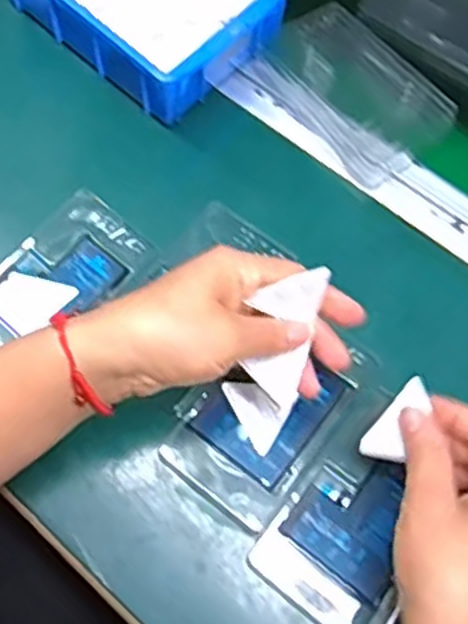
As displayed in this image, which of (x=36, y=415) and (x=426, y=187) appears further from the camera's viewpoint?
(x=426, y=187)

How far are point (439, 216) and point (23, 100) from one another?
0.308 m

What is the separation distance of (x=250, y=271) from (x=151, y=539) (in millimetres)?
165

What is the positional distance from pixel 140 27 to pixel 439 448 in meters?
0.352

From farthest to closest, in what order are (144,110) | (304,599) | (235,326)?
(144,110), (304,599), (235,326)

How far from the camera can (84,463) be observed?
17.86 inches

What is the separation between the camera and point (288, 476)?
0.449m

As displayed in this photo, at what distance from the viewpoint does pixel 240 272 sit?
1.278 feet

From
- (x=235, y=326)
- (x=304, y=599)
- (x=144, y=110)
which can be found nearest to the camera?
(x=235, y=326)

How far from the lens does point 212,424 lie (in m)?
0.460

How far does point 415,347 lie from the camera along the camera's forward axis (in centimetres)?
48.7

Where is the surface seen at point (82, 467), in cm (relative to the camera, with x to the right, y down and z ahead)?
(-9.1, 9.2, 45.3)

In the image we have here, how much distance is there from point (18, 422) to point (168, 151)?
236mm

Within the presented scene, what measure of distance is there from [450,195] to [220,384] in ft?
0.681

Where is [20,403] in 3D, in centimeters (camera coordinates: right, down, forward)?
(-10.8, 4.6, 38.0)

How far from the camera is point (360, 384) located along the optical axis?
0.466 metres

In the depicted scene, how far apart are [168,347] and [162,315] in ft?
0.052

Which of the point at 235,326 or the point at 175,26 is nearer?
the point at 235,326

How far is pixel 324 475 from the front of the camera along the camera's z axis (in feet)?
1.481

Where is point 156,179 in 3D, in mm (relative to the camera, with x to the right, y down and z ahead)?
(-55, -93, 526)

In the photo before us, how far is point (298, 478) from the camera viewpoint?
1.473 feet

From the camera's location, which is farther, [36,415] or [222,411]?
[222,411]

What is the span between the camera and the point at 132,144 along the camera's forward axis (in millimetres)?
528
